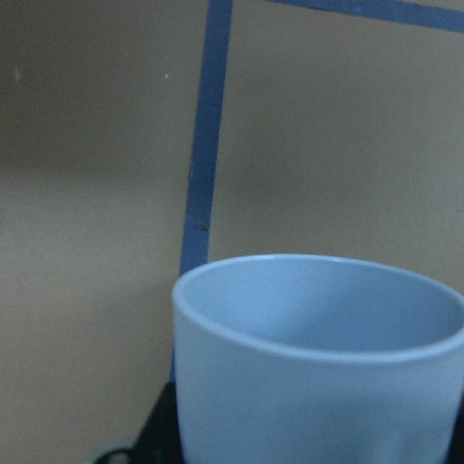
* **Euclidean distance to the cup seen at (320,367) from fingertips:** 6 cm
